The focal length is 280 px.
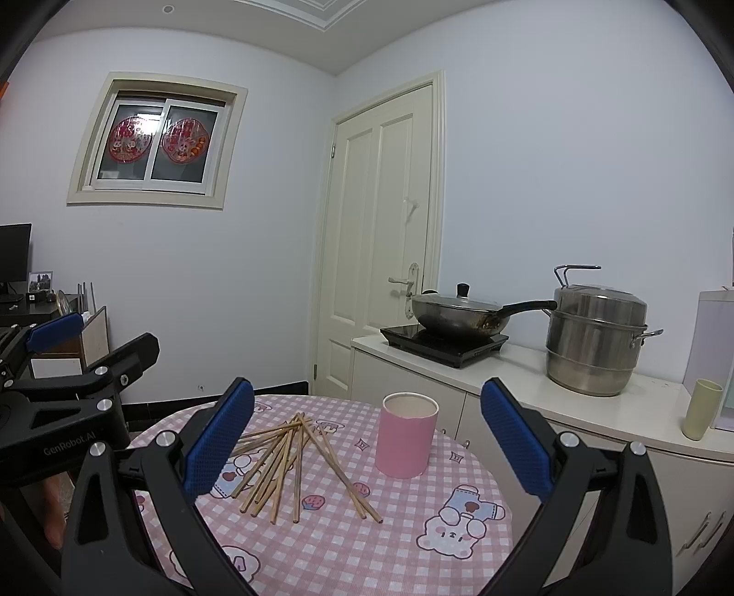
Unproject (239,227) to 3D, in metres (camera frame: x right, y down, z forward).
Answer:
(-0.769, -0.435, 1.575)

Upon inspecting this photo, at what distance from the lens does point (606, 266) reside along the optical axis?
0.674 meters

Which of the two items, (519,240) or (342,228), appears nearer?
(519,240)

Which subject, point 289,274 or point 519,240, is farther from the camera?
point 289,274

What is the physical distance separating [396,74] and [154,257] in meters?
1.810

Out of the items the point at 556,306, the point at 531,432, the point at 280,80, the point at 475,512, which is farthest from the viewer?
the point at 280,80

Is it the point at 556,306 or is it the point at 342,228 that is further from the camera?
the point at 342,228

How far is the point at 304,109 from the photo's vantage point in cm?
169.6

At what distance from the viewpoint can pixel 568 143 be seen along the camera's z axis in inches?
28.53

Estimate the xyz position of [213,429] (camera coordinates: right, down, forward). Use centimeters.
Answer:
(-5.0, 4.3, 7.7)

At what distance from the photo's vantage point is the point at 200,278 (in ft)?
4.800

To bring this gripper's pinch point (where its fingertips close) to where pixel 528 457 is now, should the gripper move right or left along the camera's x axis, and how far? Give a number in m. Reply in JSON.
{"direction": "right", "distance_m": 0.053}

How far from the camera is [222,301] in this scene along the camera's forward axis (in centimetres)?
156.7

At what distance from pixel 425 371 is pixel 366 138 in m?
1.481

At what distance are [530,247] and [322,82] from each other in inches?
77.65

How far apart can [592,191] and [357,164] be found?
1.319 m

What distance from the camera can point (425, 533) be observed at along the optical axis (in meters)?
0.241

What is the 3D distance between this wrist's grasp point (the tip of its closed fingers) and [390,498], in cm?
29.0

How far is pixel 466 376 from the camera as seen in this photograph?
0.615 meters

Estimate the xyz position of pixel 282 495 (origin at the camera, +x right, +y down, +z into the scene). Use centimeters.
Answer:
(-10.7, 25.3, 29.0)

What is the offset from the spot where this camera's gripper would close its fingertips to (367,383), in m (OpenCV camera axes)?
(0.006, 0.212, 0.675)

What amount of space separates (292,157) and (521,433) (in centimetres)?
200.2

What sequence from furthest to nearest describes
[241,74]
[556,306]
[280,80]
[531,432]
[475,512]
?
[280,80] > [241,74] > [556,306] > [475,512] > [531,432]

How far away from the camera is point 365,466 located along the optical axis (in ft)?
1.230

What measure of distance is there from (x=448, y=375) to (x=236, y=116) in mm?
1857

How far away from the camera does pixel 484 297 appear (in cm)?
103.7

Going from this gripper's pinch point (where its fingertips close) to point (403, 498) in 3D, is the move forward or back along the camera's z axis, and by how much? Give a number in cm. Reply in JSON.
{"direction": "forward", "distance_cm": 17.6}
